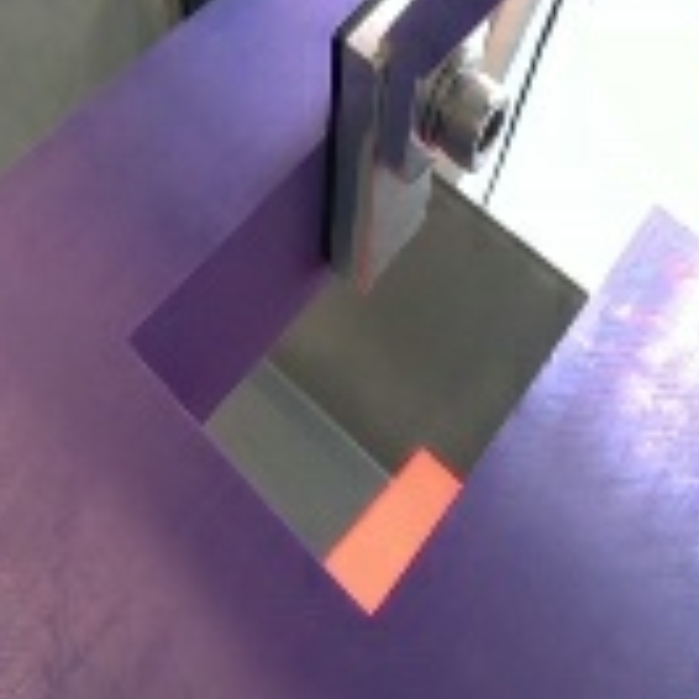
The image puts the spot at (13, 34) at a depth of 49.4 cm.
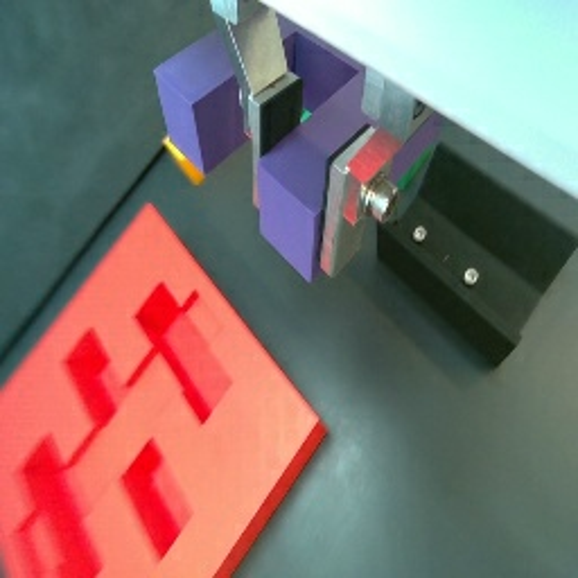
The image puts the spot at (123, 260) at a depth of 33.5 cm.
